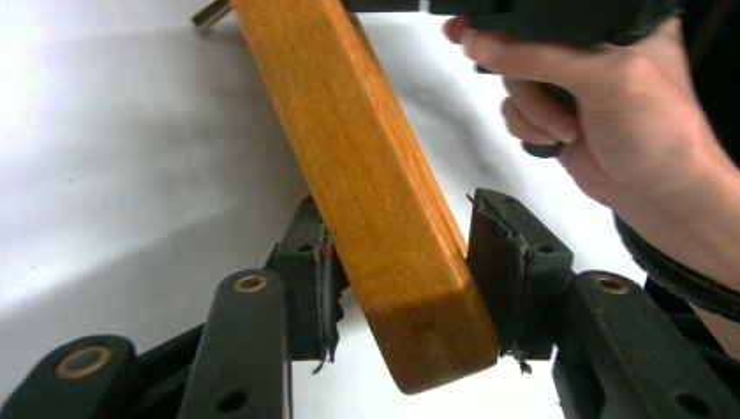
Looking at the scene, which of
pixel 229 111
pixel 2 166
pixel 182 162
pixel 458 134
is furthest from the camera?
pixel 458 134

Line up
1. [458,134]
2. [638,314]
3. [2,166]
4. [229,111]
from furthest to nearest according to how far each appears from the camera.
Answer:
[458,134], [229,111], [2,166], [638,314]

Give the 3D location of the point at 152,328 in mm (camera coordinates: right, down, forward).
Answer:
(-65, 36, 114)

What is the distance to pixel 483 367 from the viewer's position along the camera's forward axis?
8.4 cm

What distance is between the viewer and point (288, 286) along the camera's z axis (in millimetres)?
77

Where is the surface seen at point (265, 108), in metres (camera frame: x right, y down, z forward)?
(-0.047, -0.045, 0.171)

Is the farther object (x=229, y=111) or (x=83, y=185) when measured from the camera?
(x=229, y=111)

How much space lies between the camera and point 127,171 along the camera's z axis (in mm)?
127

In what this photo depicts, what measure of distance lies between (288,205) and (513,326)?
104mm

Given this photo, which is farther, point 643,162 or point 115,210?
point 643,162

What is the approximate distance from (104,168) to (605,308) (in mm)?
142

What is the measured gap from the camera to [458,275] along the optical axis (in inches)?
3.33

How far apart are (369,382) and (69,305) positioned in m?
0.101

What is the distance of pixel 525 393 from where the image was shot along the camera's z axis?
193 millimetres

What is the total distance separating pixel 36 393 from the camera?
4.8cm

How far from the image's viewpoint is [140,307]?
11.4 cm

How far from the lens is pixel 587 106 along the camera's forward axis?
0.159 metres

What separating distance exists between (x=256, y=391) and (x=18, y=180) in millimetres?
111

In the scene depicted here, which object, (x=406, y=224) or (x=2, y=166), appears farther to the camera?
(x=2, y=166)

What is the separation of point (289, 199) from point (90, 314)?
0.077 m

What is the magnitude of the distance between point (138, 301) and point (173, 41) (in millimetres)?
106

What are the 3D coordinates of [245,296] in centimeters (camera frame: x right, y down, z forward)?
(-2.2, 1.5, 6.7)

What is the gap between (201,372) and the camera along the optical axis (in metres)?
0.051
